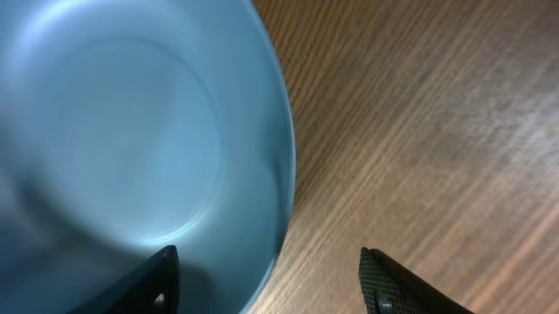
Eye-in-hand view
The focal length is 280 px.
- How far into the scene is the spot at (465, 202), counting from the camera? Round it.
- 13 centimetres
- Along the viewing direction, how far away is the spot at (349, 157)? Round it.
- 14 centimetres
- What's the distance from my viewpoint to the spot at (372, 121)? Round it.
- 13 centimetres
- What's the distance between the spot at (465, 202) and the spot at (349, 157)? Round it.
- 6 centimetres
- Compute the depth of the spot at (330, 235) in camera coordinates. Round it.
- 15 centimetres
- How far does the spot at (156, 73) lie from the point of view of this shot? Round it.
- 15 centimetres
